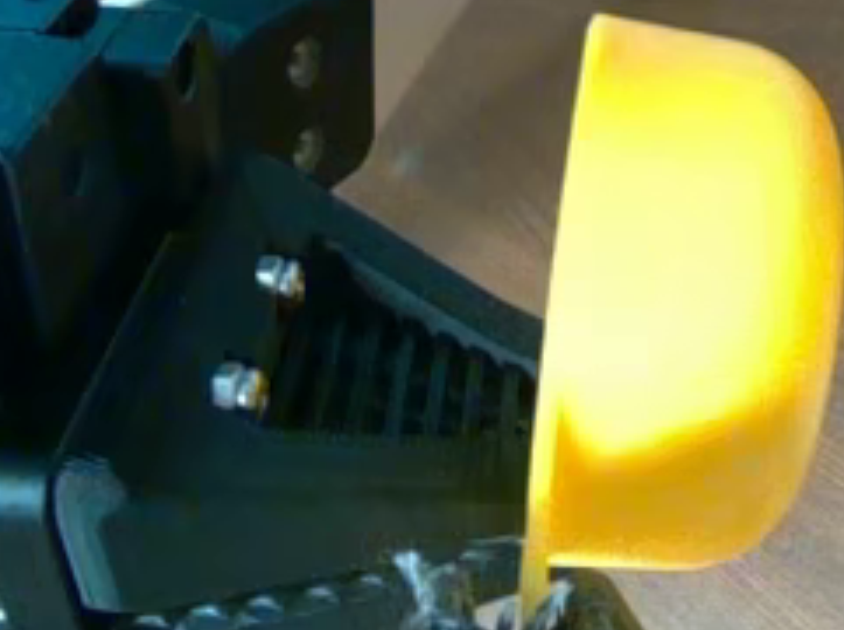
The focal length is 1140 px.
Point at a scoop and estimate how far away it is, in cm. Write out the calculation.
Position in the image: (702, 204)
Edges: (659, 568), (729, 41)
Span in the image = √((729 − 659)² + (568 − 41)²) = 532 px
True span ≈ 4.8 cm
Distance = focal length × true span ÷ span in the image = 1140 × 4.8 ÷ 532 = 10.3 cm
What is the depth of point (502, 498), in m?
0.135
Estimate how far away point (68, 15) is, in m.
0.139
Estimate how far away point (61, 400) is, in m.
0.123
